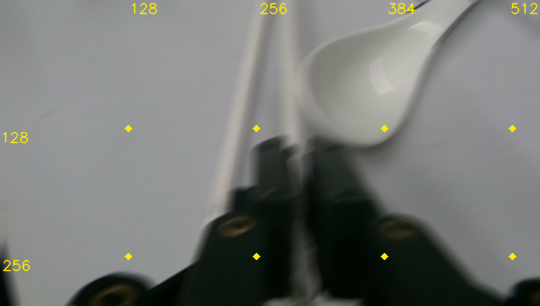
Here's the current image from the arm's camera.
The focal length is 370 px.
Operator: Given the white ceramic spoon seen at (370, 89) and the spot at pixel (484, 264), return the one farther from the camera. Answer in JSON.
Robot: {"value": "white ceramic spoon seen at (370, 89)"}
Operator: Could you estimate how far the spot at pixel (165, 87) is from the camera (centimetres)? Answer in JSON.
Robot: {"value_cm": 16.6}
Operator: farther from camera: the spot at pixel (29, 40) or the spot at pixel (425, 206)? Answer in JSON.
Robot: {"value": "spot at pixel (29, 40)"}
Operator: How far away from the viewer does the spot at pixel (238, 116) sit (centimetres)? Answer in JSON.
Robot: {"value_cm": 15.6}
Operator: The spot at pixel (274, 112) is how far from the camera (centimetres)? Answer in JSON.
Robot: {"value_cm": 15.5}
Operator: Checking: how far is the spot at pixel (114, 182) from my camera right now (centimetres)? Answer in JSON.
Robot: {"value_cm": 14.8}
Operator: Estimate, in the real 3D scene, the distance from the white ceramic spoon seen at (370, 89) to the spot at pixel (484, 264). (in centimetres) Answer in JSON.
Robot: {"value_cm": 7.4}
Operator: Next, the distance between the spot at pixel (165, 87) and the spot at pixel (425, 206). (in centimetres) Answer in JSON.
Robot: {"value_cm": 11.8}
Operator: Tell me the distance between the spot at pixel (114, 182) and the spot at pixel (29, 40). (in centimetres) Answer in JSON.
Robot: {"value_cm": 10.5}
